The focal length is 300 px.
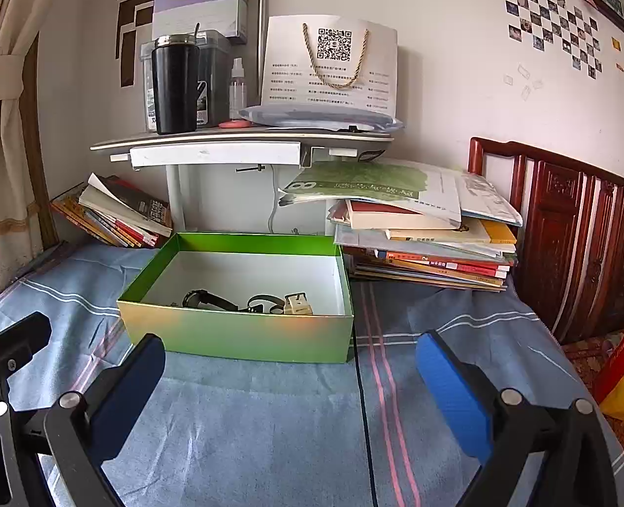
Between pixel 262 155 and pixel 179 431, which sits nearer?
pixel 179 431

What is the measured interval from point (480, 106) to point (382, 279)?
0.486 m

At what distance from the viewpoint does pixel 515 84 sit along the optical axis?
537 millimetres

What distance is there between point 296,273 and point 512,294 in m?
0.397

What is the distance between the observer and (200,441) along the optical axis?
23.2 centimetres

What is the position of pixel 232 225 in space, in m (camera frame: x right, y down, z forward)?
(-0.193, -0.068, 0.716)

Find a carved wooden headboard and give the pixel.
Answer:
[592, 244]

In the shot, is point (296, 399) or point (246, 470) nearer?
point (246, 470)

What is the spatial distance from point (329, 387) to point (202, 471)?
0.161 m

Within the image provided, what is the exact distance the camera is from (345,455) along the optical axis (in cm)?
23.2

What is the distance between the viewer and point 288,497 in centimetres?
19.2

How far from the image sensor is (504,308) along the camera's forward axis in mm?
423

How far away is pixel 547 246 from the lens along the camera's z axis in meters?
0.670

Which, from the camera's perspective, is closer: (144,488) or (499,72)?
(144,488)

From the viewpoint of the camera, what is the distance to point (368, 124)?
379 mm

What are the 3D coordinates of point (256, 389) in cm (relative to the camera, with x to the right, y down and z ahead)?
(-5.8, 14.8, 30.1)

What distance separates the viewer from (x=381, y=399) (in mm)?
287

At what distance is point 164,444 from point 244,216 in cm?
55.6
